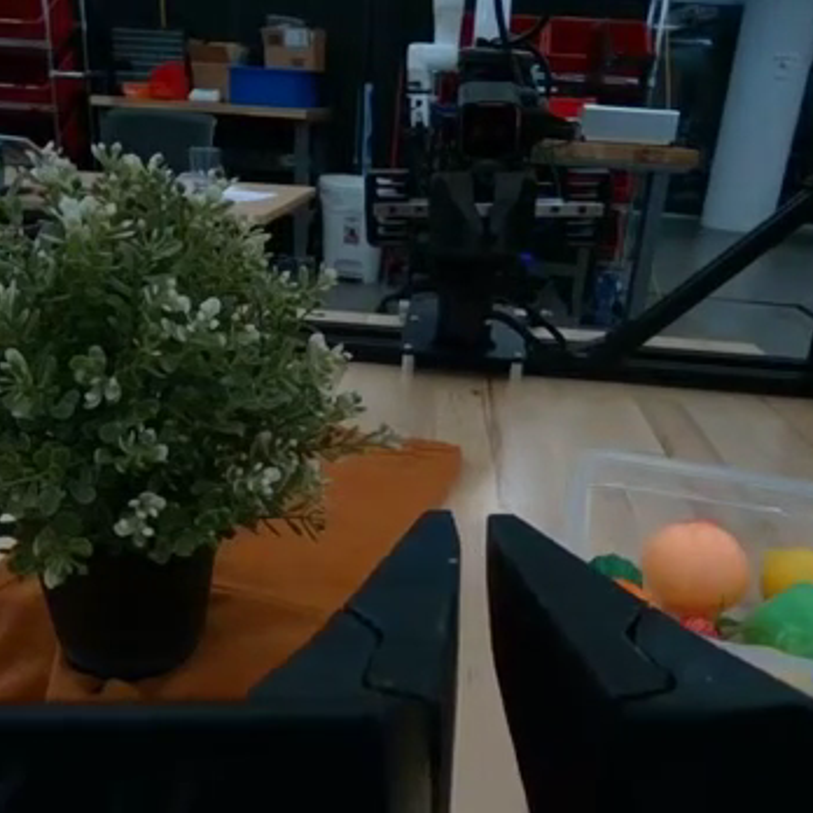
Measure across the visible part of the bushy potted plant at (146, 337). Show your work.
Physical size ≈ 14.4 cm
Edge pixels: (9, 558), (228, 207)
Size in pixels = sqrt((228 - 9)^2 + (558 - 207)^2) = 414 px
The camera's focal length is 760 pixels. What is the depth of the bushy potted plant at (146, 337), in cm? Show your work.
Depth = focal length * physical size / size in pixels = 760 * 14.4 / 414 = 26.4 cm
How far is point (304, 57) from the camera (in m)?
4.437
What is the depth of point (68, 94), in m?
4.694
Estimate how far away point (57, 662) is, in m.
0.342
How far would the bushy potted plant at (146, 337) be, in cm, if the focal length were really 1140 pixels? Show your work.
Depth = focal length * physical size / size in pixels = 1140 * 14.4 / 414 = 39.7 cm
